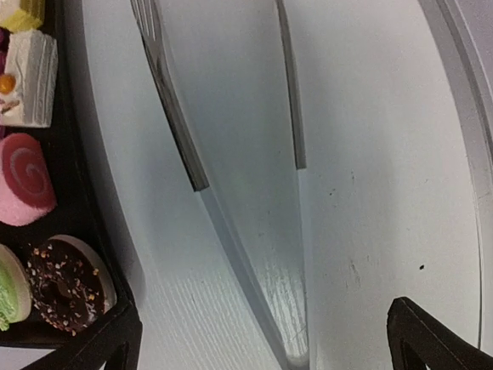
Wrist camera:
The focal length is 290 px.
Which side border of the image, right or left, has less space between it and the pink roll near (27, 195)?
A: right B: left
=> B: left
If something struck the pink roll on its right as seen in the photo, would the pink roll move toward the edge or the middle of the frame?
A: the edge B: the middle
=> A: the edge
